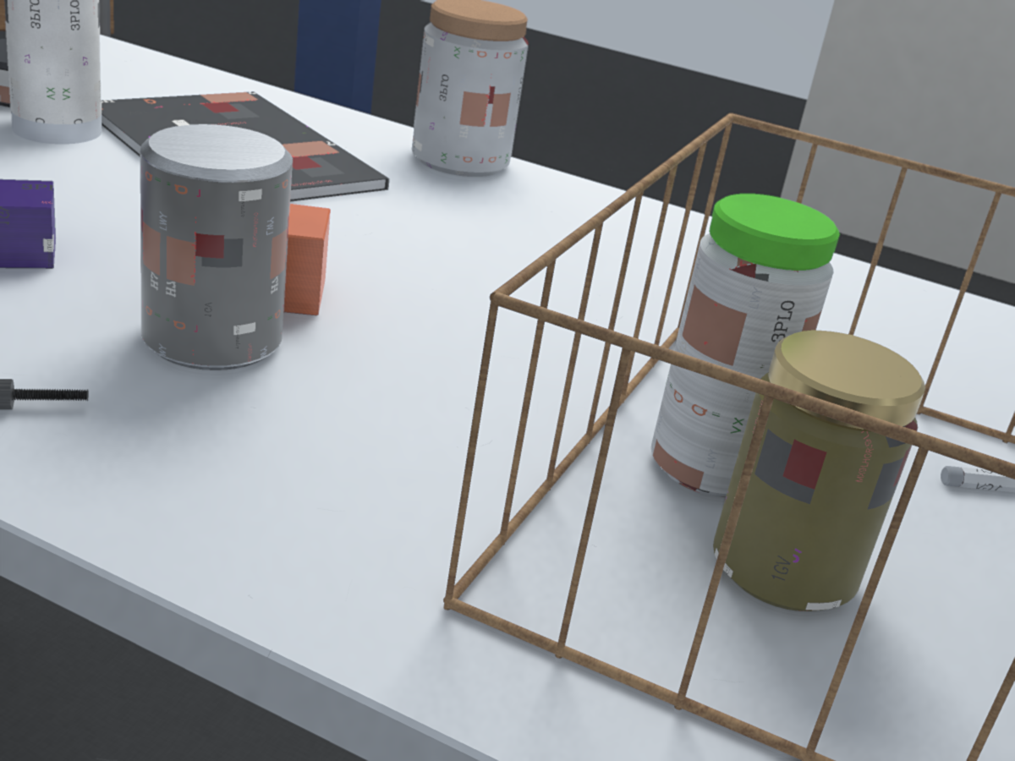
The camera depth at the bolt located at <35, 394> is 55.1cm.
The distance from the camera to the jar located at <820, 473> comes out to 46.6cm.
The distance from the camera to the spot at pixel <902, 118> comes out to 338.1cm.
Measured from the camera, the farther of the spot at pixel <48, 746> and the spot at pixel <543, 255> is the spot at pixel <48, 746>.
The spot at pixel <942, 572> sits 54.8cm from the camera.
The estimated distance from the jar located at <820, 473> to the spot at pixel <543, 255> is 14.1cm.
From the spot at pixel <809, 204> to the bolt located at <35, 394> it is 329.6cm.
